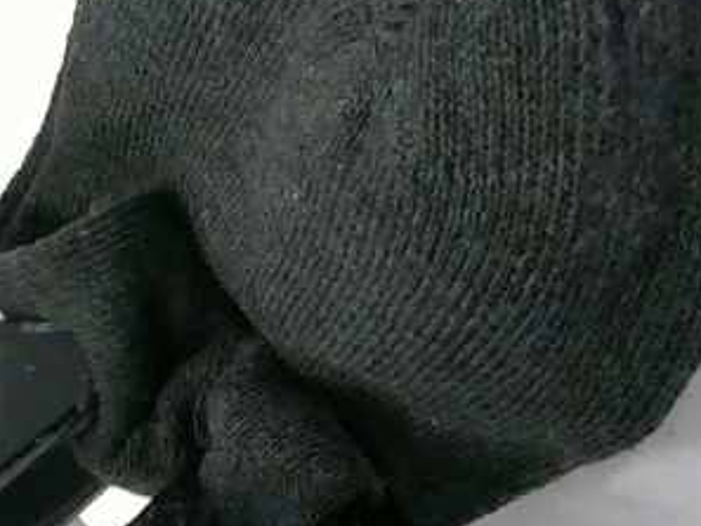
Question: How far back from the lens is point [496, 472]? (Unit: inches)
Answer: 4.6 in.

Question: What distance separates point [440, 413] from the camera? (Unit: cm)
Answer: 10.7 cm.

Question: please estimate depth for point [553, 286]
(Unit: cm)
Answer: 8.9 cm.

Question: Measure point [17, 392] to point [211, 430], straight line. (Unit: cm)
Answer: 3.0 cm.

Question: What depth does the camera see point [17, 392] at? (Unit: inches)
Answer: 5.1 in.

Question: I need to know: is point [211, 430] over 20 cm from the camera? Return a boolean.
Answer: False

